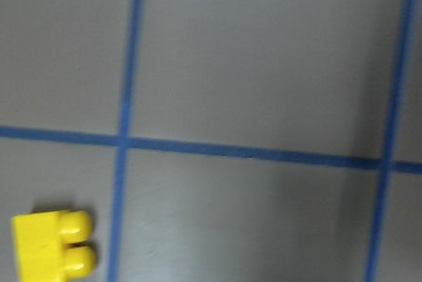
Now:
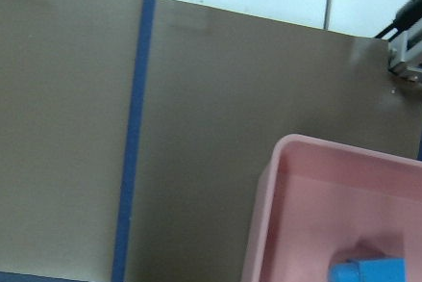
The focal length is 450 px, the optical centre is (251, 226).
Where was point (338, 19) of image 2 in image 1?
out of view
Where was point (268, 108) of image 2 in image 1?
out of view
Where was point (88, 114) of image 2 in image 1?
out of view
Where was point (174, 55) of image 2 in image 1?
out of view
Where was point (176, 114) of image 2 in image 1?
out of view
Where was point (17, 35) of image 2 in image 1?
out of view
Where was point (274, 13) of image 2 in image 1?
out of view
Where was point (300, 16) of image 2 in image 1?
out of view
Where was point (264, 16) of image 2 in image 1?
out of view
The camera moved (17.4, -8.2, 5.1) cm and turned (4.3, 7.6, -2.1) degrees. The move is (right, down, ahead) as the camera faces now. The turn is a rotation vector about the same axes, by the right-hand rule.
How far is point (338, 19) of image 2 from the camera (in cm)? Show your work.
Match in image 1: out of view, so can't triangulate
Depth ≈ 37.5 cm
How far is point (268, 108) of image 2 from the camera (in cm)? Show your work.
Match in image 1: out of view, so can't triangulate
Depth ≈ 37.2 cm
